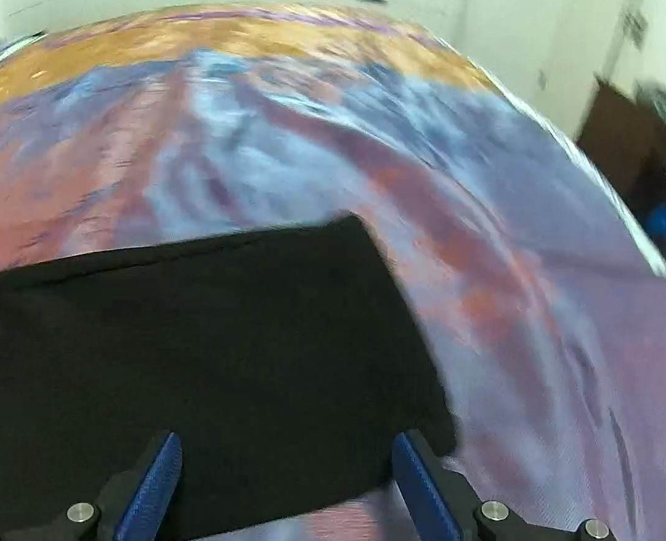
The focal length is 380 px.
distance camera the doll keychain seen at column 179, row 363 No doll keychain visible
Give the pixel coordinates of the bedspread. column 556, row 376
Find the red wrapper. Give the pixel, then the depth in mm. Not in this picture
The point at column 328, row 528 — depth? About 106 mm
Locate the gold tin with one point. Gold tin not visible
